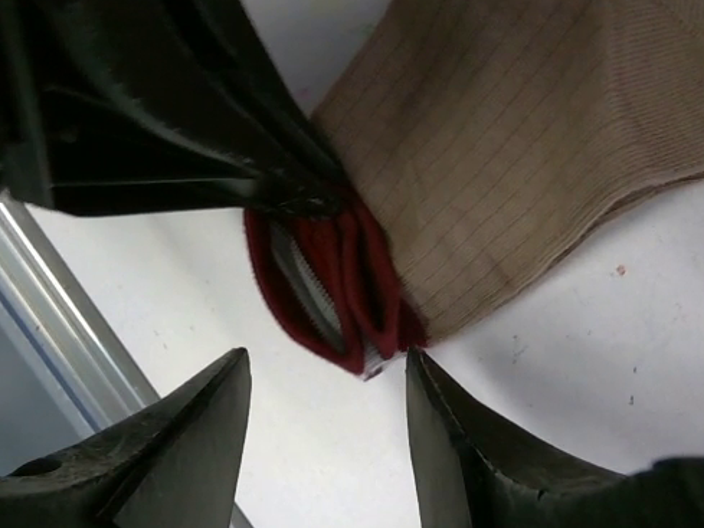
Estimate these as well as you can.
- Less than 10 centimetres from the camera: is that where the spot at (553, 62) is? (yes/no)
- No.
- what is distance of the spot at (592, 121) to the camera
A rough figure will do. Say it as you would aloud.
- Thirteen centimetres.
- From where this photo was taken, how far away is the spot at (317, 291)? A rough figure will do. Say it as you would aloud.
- Eighteen centimetres.
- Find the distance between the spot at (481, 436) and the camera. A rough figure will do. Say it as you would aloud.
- Nine centimetres.
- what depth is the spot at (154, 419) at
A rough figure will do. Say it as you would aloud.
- Ten centimetres.
